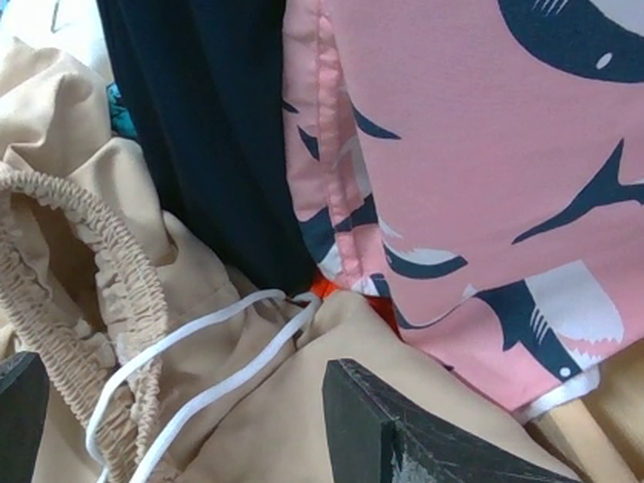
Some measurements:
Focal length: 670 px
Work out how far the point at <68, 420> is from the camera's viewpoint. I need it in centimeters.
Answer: That's 32.2cm.
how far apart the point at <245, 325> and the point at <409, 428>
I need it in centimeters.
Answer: Just about 24.0cm.
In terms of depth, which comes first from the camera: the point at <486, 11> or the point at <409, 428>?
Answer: The point at <409, 428>, I think.
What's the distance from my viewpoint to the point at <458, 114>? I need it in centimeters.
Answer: Looks like 18.2cm.
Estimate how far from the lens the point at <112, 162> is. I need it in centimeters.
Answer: About 35.7cm from the camera.
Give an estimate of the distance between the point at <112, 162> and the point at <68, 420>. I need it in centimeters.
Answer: Estimated: 14.1cm.
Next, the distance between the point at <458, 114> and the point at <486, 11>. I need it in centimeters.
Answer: Straight line: 3.1cm.
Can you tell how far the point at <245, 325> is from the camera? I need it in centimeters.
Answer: Looks like 33.3cm.
